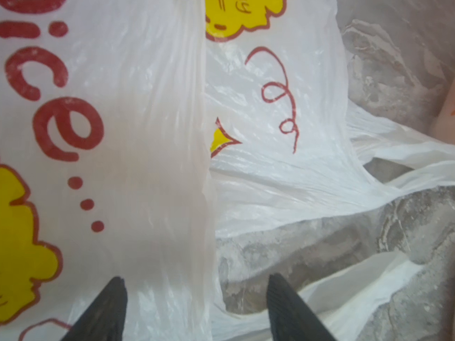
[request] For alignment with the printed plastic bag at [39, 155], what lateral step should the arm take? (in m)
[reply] Relative to the jaws, the side-to-side position of the printed plastic bag at [39, 155] is 0.059 m left.
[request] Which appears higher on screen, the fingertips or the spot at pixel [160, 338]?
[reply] The fingertips are higher in the image.
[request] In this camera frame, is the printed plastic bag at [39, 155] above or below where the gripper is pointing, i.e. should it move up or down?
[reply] For pointing at the printed plastic bag at [39, 155], the required shift in the wrist image is up.
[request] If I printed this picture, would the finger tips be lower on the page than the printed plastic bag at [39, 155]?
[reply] Yes.
